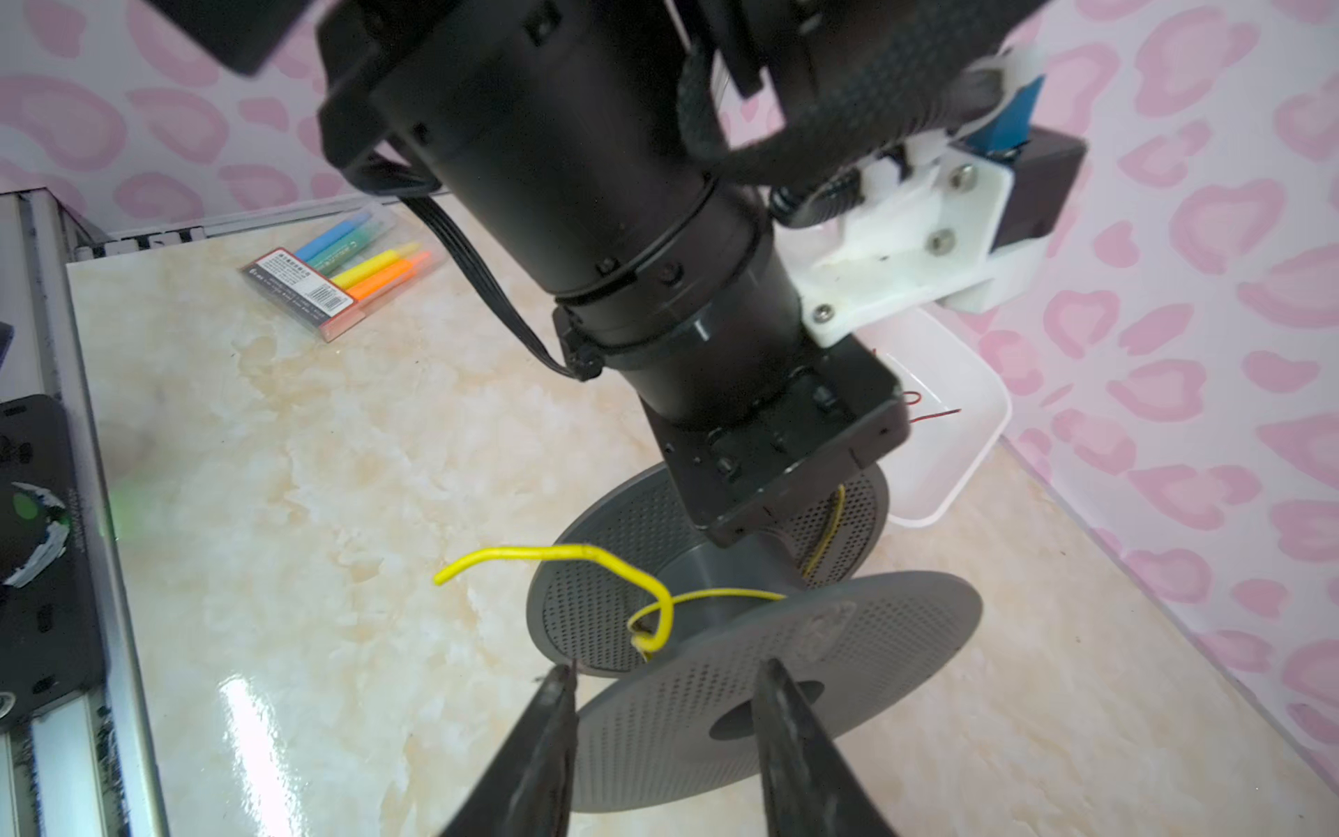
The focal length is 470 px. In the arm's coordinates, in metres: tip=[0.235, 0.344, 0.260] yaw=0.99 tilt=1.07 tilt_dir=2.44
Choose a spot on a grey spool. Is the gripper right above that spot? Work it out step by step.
Grey spool: pixel (583, 602)
Where the gripper would land: (616, 713)
Gap right in the image ≈ -0.009 m
Gap up in the image ≈ 0.045 m
Image right, in the arm's axes = (cos(yaw), sin(yaw)) = (cos(0.99), sin(0.99)) = (0.549, 0.836)
Image up, in the arm's axes = (-sin(yaw), cos(yaw)) = (-0.836, 0.549)
Move = gap right · image right + gap up · image up = -0.009 · (0.549, 0.836) + 0.045 · (-0.836, 0.549) = (-0.043, 0.017) m
New position = tip + move = (0.235, 0.344) + (-0.043, 0.017) = (0.192, 0.361) m
Distance to move = √((-0.043)² + 0.017²) = 0.046 m
Lined up (within 0.02 m)? 0.046 ≥ 0.02, so no
